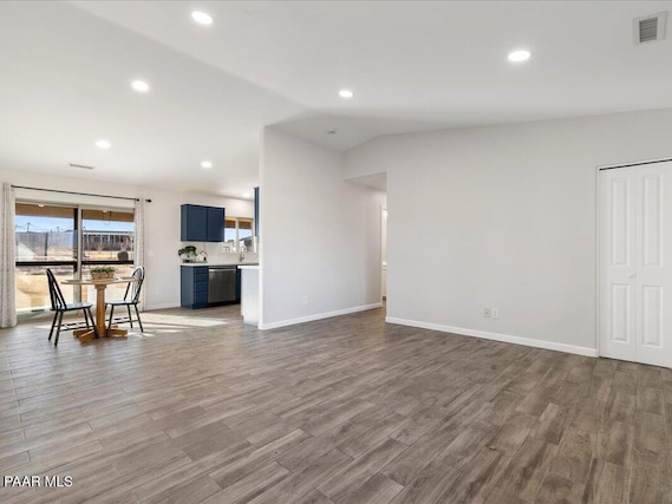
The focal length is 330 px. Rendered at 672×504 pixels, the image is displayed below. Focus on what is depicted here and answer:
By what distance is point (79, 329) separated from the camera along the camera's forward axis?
189 inches

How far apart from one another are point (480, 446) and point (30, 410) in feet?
10.2

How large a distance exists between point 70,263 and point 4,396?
4.43 m

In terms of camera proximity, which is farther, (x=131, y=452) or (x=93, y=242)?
(x=93, y=242)

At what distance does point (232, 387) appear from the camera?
2.82 metres

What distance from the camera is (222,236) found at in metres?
8.22

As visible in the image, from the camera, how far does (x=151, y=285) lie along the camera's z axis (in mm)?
7221

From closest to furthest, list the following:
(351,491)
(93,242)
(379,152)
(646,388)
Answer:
(351,491) → (646,388) → (379,152) → (93,242)

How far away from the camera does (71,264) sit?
6.30 meters

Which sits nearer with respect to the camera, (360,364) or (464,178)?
(360,364)

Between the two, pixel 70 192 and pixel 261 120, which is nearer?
pixel 261 120

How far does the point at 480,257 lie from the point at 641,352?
1.87 meters

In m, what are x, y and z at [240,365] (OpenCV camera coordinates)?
(-0.97, 1.15, 3.38)

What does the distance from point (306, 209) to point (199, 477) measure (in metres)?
4.15

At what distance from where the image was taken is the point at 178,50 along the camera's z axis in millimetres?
2732

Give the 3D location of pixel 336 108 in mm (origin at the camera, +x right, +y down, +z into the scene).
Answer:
(-2, -1788, 4152)

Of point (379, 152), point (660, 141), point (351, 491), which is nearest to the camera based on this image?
point (351, 491)

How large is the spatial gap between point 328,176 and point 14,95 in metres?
3.99

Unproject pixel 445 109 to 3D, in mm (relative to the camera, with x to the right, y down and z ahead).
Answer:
(1292, -1685, 3957)

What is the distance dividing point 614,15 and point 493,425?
2717 mm

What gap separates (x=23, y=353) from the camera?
12.6ft

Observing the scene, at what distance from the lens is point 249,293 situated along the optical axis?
527cm

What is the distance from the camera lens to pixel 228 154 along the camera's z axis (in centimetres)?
548
